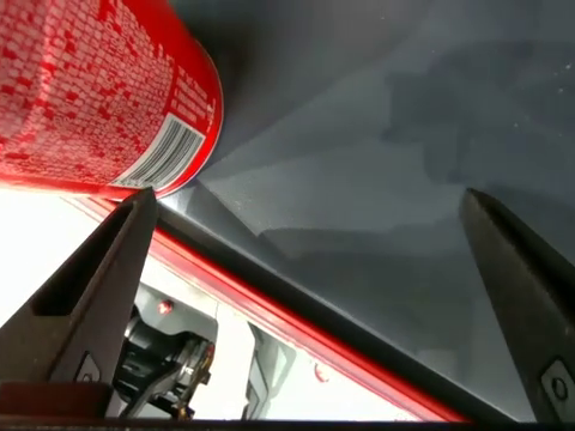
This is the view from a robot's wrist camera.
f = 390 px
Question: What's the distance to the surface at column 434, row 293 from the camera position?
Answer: about 14 centimeters

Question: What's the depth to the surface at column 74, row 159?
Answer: about 8 centimeters

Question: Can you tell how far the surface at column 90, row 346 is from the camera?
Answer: about 8 centimeters

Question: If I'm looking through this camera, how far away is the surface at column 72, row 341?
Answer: about 7 centimeters

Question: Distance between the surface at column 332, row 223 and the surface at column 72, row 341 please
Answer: about 9 centimeters

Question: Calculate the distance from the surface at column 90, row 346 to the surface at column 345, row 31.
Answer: about 12 centimeters

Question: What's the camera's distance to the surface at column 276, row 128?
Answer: about 14 centimeters

